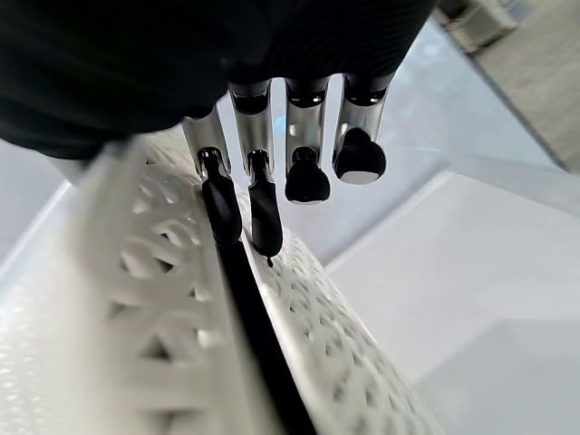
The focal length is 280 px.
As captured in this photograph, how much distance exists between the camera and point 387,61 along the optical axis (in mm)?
76

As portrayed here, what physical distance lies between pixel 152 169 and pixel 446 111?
52.7 centimetres

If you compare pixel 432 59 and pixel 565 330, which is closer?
pixel 565 330

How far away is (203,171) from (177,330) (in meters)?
0.063

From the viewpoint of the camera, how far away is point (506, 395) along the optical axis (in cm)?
17.1

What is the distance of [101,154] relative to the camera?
75mm

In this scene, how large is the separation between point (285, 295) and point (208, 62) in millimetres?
74

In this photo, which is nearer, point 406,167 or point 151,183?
point 151,183

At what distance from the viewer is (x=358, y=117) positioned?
0.112 metres

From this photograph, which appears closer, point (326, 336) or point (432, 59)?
point (326, 336)

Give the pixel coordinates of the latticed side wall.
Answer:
[162,299]

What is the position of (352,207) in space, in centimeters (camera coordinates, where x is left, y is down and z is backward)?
(-14.6, -4.2, -54.1)

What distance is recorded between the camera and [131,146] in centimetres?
8.1

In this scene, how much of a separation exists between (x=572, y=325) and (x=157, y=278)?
236 millimetres

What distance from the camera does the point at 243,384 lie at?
0.064 m

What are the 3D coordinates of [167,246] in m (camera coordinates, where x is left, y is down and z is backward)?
(0.029, 0.005, -0.078)

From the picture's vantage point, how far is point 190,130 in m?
0.101

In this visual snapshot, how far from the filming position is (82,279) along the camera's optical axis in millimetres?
61
